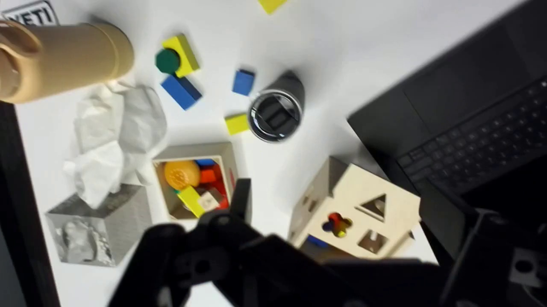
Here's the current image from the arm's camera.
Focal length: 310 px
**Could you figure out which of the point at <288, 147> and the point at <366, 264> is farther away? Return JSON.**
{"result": "point at <288, 147>"}

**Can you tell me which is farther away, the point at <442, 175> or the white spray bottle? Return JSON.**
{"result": null}

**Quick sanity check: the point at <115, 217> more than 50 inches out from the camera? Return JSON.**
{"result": false}

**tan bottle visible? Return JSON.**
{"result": true}

